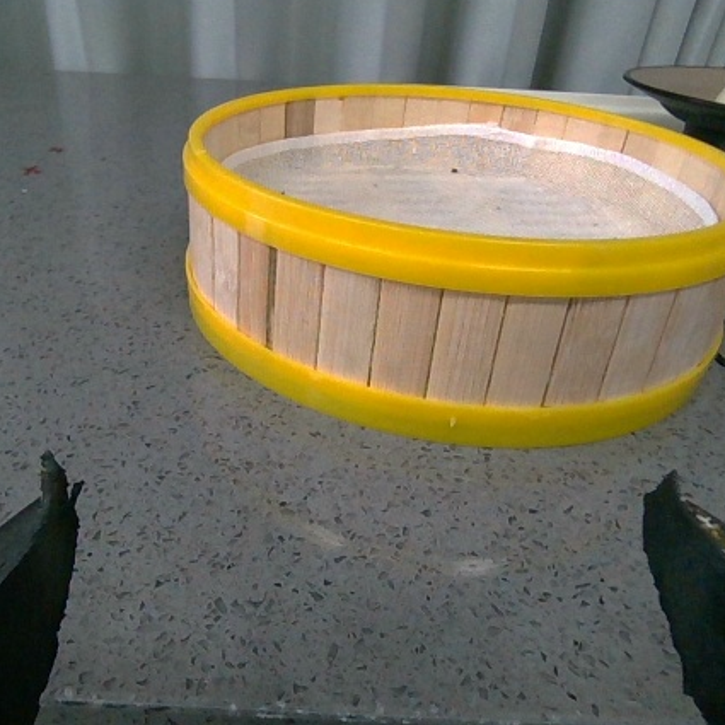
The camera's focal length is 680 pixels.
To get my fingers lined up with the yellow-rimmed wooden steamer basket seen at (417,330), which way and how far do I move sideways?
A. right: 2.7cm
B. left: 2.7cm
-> A. right: 2.7cm
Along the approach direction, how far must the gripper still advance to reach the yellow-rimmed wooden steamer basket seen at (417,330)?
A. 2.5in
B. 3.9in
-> B. 3.9in
